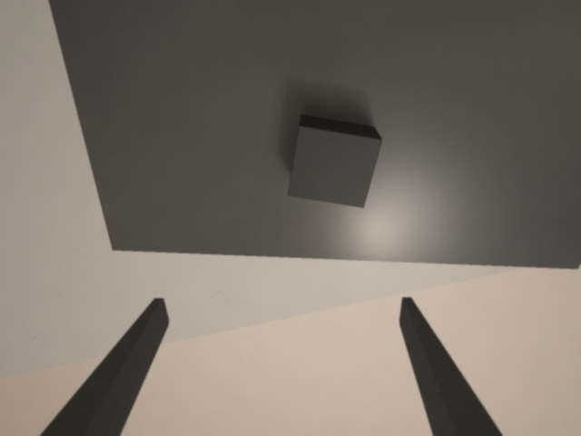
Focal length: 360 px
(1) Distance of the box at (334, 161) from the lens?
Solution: It's about 39.2 centimetres away.
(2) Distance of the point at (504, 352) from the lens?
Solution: It's about 150.8 centimetres away.
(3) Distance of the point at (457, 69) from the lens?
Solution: It's about 39.8 centimetres away.
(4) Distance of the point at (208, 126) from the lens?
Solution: It's about 44.4 centimetres away.
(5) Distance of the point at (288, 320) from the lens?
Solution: It's about 149.9 centimetres away.
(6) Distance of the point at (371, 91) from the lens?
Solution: It's about 41.4 centimetres away.
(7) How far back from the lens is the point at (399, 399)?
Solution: The camera is 167.7 centimetres from the point at (399, 399).
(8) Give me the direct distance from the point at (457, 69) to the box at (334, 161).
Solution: Roughly 17.0 centimetres.
